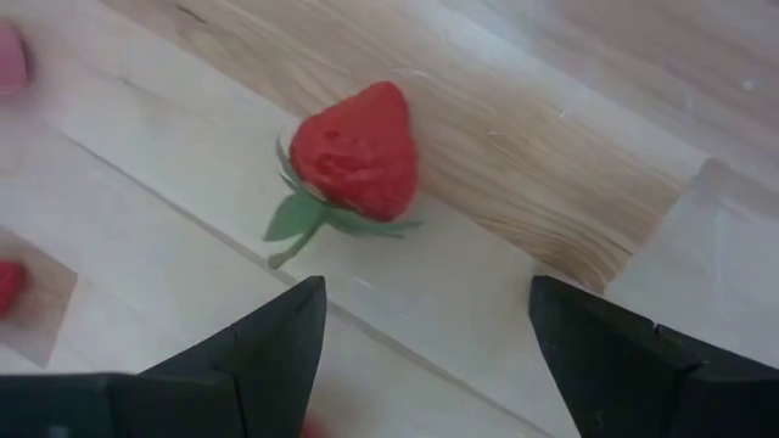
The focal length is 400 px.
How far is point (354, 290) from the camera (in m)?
0.119
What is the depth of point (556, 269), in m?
0.107
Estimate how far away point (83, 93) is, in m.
0.123
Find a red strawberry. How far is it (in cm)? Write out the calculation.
Pixel: (353, 152)
Opposite edges: (335, 106), (393, 218)
Span in the image = √((393 − 335)² + (218 − 106)²) = 126 px
True span ≈ 3.2 cm
Distance = focal length × true span ÷ span in the image = 400 × 3.2 ÷ 126 = 10.2 cm
